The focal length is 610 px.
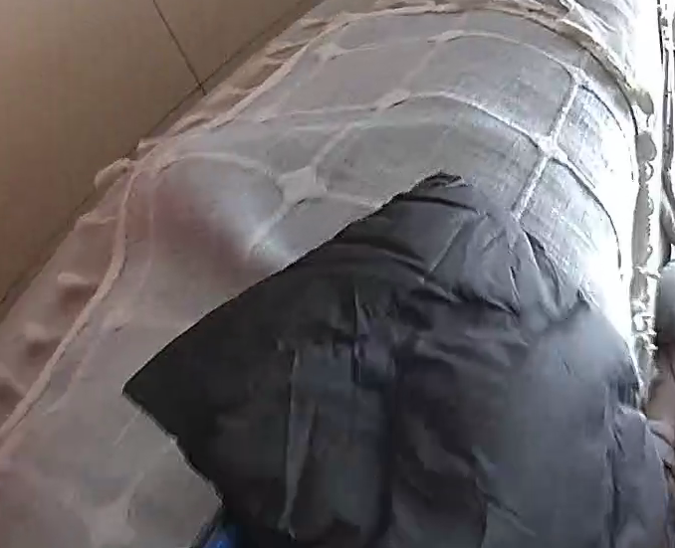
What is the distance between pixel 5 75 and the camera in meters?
0.35

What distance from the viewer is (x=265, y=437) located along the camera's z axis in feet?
0.28

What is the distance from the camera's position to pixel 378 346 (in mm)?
91

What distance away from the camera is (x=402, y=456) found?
8.5 cm

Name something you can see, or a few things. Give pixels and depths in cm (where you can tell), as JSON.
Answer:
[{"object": "jacket sleeve", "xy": [433, 397], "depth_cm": 8.7}, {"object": "bed", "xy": [294, 110]}]

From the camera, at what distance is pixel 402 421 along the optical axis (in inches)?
3.42

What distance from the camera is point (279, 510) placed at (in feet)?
0.27

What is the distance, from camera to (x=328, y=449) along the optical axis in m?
0.09

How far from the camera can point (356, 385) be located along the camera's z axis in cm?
8.9
